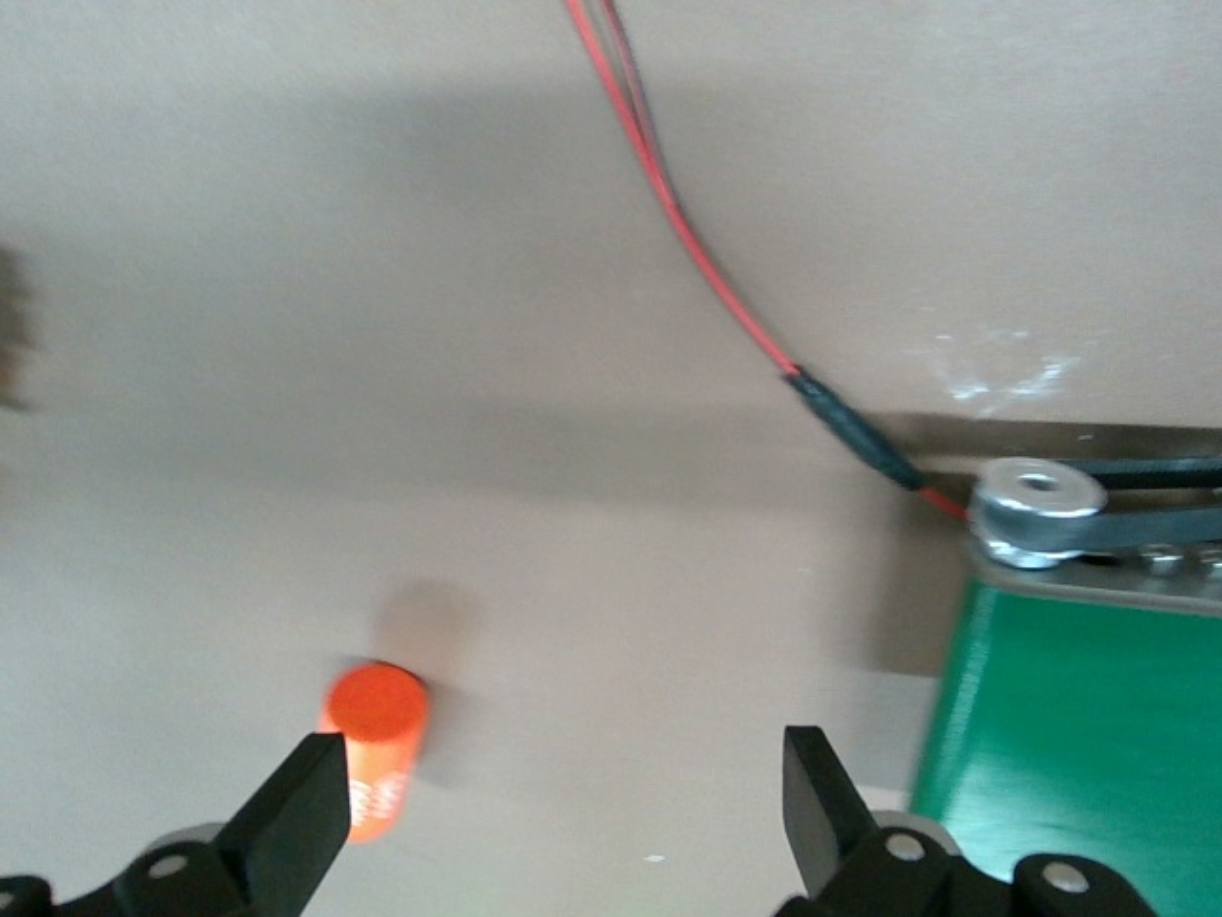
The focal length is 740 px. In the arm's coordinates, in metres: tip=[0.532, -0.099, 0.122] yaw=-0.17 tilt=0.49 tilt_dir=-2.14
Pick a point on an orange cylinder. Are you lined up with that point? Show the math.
Orange cylinder: at (375, 705)
Where the gripper would land: (658, 459)
Offset right in the image: about -0.124 m
Offset up in the image: about -0.127 m
Image right, in the arm's axes = (cos(yaw), sin(yaw)) = (cos(-0.17), sin(-0.17)) = (0.986, -0.169)
Image up, in the arm's axes = (-sin(yaw), cos(yaw)) = (0.169, 0.986)
Move = offset right * image right + offset up * image up = -0.124 * (0.986, -0.169) + (-0.127) * (0.169, 0.986) = (-0.144, -0.104) m
Goal = tip + move = (0.532, -0.099) + (-0.144, -0.104) = (0.388, -0.203) m
Length of the move = sqrt((-0.144)^2 + (-0.104)^2) = 0.178 m
Lined up (within 0.02 m)? 0.178 >= 0.02, so no
